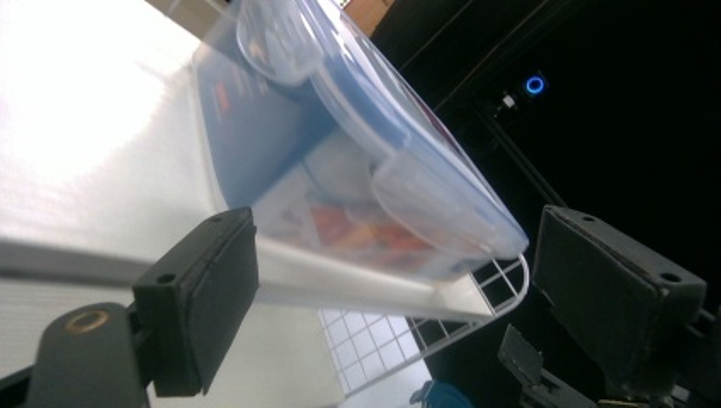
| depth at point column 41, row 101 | 10.5 cm |
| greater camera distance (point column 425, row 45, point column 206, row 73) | Point column 425, row 45 |
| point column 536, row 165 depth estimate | 123.5 cm |
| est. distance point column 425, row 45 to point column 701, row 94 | 78.8 cm |
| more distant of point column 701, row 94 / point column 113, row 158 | Point column 701, row 94 |
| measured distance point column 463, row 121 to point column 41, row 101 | 139.9 cm |
